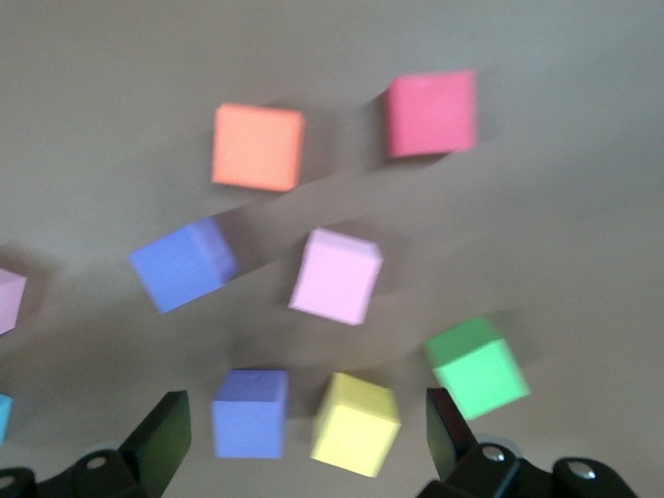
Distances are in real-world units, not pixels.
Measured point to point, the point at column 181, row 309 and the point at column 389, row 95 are 0.291 metres apart.
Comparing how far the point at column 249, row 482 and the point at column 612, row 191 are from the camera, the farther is the point at column 249, row 482.
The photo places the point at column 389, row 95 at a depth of 0.361 metres.
